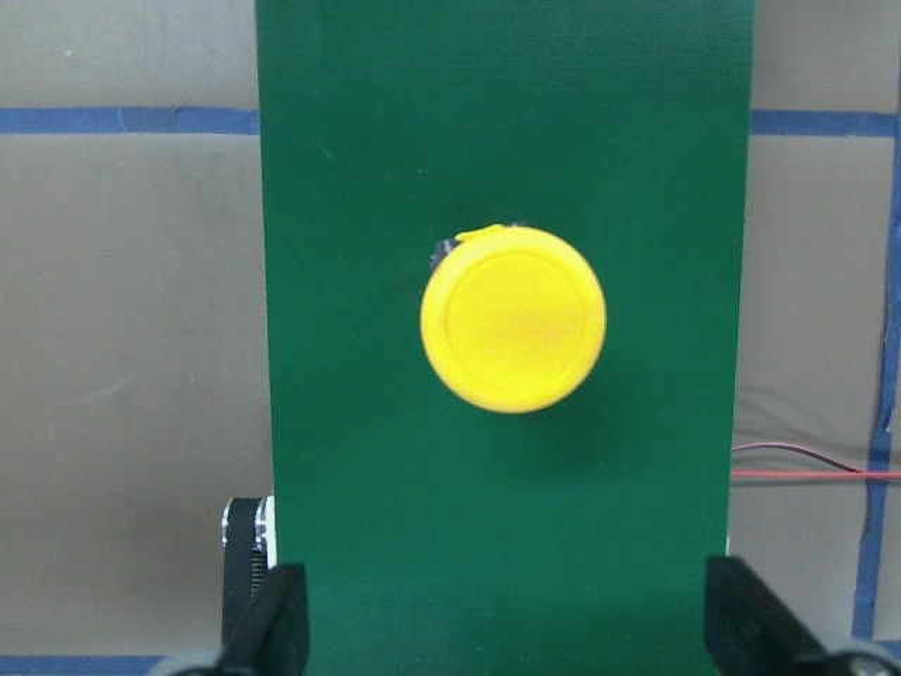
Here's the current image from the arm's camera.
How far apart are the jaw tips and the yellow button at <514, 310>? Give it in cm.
About 6.4 centimeters straight-line.
